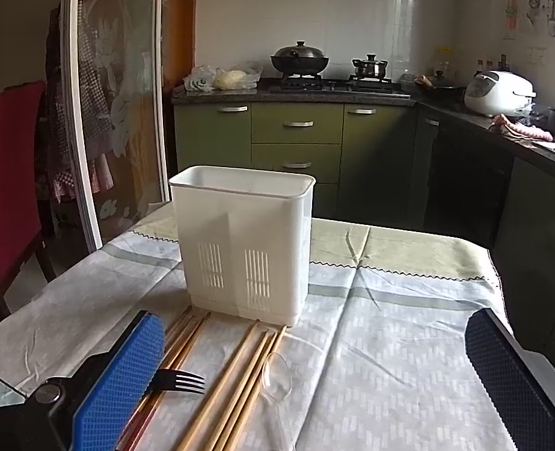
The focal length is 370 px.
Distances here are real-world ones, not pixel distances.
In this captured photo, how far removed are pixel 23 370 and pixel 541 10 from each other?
2.208 m

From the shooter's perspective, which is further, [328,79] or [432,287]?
[328,79]

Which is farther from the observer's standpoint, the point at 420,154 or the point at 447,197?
the point at 420,154

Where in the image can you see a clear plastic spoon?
[288, 437]

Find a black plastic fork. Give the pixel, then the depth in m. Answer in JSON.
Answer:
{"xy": [180, 381], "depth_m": 0.311}

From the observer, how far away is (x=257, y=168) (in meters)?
1.931

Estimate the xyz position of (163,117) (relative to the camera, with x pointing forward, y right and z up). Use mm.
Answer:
(1695, -563, 518)

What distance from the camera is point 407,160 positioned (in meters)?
1.902

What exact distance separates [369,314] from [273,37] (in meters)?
2.123

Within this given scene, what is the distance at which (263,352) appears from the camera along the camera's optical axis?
36.2 cm

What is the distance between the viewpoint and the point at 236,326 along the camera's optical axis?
0.402 metres

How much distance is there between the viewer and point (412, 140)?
184.8 centimetres

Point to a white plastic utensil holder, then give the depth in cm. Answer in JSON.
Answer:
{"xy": [248, 241], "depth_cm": 36.1}

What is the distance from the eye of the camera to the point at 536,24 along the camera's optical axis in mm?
1322

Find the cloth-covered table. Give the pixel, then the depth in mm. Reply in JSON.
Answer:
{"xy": [392, 395], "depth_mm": 306}

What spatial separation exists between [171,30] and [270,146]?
2.750ft

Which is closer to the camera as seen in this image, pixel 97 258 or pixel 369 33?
pixel 97 258

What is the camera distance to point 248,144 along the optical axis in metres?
1.870

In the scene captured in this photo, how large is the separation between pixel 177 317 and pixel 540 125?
152.6 cm

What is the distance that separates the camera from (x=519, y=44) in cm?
147.9

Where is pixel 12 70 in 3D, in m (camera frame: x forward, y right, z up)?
(2.118, -2.071, 1.152)
